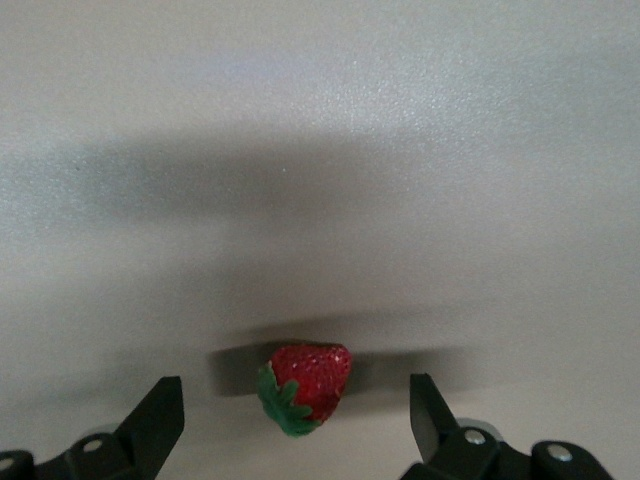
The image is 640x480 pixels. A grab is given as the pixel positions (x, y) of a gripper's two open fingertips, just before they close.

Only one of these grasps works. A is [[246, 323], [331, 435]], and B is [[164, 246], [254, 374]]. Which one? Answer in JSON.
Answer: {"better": "A", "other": "finger_hits_object"}

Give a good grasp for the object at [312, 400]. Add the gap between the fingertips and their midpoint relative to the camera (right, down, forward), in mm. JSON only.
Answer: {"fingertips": [[220, 403], [391, 352]], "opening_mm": 72, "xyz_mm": [-7, 55, 154]}

